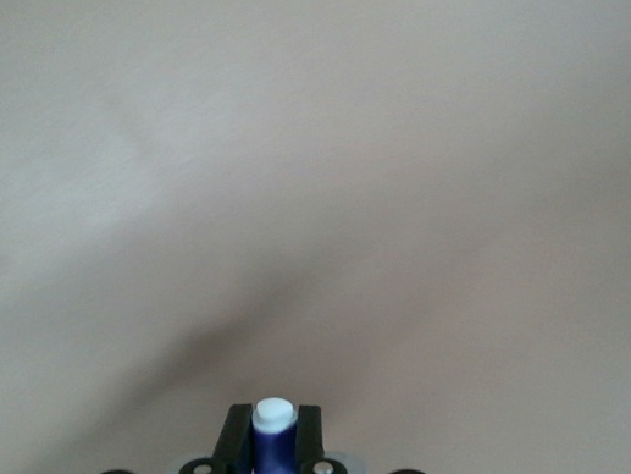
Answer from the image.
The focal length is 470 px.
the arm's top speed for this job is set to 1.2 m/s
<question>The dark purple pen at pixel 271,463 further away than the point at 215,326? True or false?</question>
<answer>False.</answer>
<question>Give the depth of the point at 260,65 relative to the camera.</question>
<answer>Roughly 24.8 centimetres.</answer>
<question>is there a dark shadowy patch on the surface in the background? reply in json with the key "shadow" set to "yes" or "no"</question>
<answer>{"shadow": "yes"}</answer>
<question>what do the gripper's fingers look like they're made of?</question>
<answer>plastic, most likely</answer>
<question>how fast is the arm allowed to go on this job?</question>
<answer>1.2 m/s</answer>
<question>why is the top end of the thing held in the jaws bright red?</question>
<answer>the top end isn't red, it's white.</answer>
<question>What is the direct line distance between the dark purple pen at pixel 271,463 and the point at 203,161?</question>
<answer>Roughly 15.4 centimetres.</answer>
